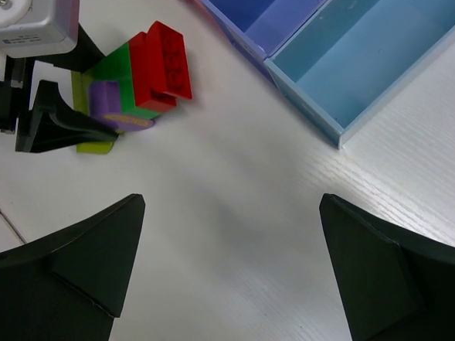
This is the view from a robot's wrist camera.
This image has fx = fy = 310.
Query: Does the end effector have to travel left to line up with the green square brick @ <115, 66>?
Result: yep
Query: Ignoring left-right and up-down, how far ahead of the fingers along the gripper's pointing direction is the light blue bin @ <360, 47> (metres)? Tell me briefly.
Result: 0.162 metres forward.
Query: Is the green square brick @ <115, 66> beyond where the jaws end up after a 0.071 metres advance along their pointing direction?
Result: yep
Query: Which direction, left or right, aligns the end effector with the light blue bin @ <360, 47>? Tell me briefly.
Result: Right!
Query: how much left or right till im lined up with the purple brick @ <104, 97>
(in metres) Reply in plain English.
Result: 0.112 metres to the left to line up with the purple brick @ <104, 97>.
